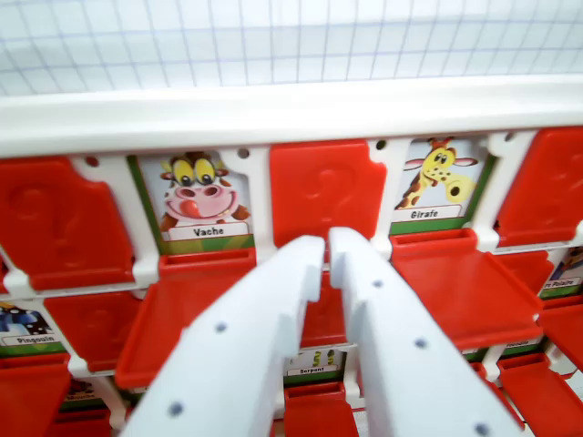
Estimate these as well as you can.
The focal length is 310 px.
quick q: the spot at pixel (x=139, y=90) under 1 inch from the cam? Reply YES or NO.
NO
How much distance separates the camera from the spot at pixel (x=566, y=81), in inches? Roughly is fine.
3
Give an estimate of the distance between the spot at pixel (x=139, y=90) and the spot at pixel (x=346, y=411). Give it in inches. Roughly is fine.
5
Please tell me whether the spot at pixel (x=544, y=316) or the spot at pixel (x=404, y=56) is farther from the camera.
spot at pixel (x=544, y=316)
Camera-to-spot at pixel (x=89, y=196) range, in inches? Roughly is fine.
3
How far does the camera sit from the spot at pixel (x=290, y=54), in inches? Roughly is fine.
2
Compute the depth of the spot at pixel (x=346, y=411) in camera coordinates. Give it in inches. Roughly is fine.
5
